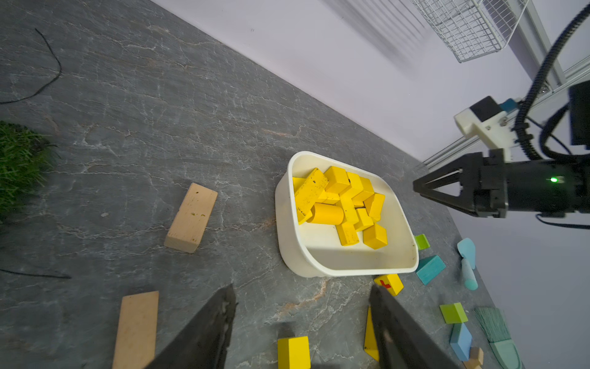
left or right of the jaws: the yellow cube at [390, 281] right
how far do my fingers have to go to hit the yellow block at [293, 347], each way
A rough figure will do. 0.00 metres to the left, 0.14 metres down, 0.05 metres forward
What lateral offset do the fingertips have to make up to be aligned with the white tub at [357, 258]? A rough figure will do. 0.10 metres to the right
Would moving the gripper 0.1 metres in its pointing direction leave it still before the white tub at [357, 258]? Write 1 for yes and 0 for no. 1
how far ahead along the gripper direction is the yellow cube at [390, 281]
A rough figure will do. about 0.16 metres
